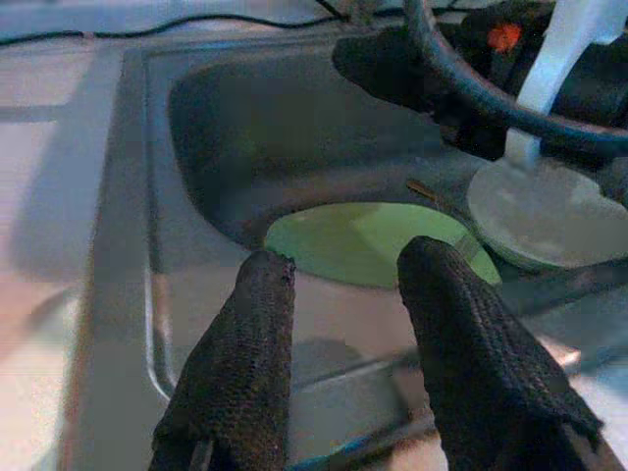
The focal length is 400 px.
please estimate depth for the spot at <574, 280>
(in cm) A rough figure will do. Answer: Seen from the camera, the spot at <574, 280> lies at a depth of 14 centimeters.
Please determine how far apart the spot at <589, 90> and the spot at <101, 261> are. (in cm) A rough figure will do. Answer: The actual distance between the spot at <589, 90> and the spot at <101, 261> is close to 18 centimeters.
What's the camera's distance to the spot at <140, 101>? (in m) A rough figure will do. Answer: The depth of the spot at <140, 101> is 0.26 meters.
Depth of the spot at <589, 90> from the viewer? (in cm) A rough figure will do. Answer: In this image, the depth of the spot at <589, 90> is roughly 13 centimeters.
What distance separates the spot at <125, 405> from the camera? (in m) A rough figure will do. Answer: In camera coordinates, the spot at <125, 405> has a depth of 0.10 meters.
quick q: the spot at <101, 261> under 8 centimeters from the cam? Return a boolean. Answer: False
